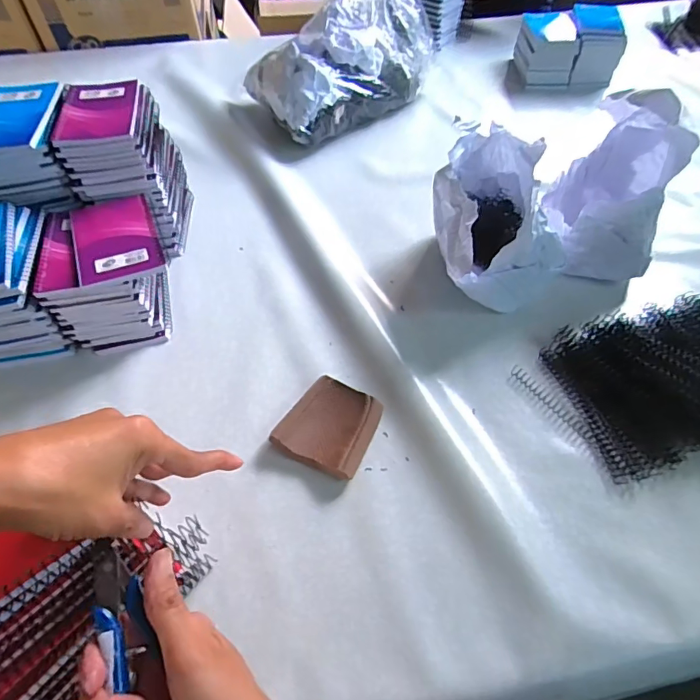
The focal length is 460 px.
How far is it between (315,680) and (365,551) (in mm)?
99

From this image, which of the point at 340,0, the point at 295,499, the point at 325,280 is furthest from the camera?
the point at 340,0

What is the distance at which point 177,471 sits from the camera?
0.28 meters

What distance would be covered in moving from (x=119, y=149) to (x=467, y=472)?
0.50m

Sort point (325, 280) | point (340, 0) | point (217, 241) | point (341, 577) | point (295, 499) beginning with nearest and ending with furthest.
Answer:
point (341, 577), point (295, 499), point (325, 280), point (217, 241), point (340, 0)

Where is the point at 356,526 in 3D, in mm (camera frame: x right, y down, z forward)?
(6, 157, 414)

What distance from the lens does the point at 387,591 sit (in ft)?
1.25

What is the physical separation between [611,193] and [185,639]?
743 millimetres

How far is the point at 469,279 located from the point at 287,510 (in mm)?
292

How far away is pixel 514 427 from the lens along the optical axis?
1.555 ft

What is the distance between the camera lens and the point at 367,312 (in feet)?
1.82

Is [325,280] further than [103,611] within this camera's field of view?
Yes

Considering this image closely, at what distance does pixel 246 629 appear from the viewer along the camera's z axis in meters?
0.36

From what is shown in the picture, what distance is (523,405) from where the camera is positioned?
1.608 ft

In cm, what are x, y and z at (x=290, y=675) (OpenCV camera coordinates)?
(-4.4, 24.1, 34.4)

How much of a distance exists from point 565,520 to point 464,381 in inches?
6.39

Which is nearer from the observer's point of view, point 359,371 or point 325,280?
point 359,371

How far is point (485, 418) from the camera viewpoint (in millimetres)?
479

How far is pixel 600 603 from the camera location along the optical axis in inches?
14.72

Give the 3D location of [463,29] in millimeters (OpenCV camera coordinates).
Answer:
(260, -733, 1061)

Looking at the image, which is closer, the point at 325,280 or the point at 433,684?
the point at 433,684

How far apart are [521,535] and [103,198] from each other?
575 mm

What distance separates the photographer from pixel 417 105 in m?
0.90
